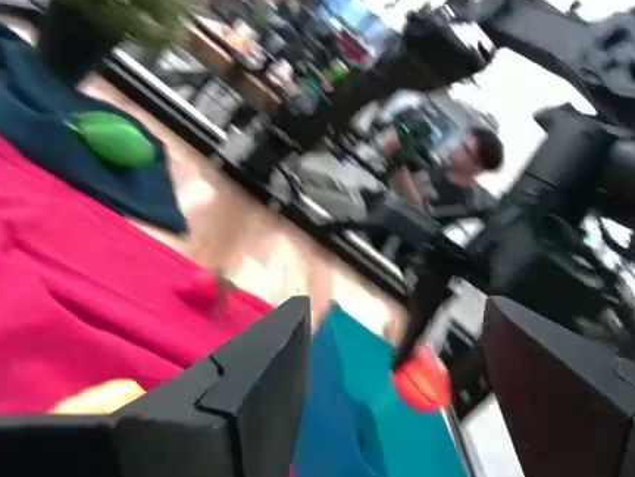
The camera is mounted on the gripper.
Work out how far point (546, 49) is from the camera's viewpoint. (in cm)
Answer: Approx. 35.2 centimeters.
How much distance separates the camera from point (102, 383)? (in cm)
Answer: Approx. 29.3 centimeters.
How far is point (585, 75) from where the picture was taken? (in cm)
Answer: Approx. 29.1 centimeters.
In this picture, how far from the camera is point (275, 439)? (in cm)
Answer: Approx. 7.7 centimeters.
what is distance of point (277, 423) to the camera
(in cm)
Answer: Approx. 7.7 centimeters.
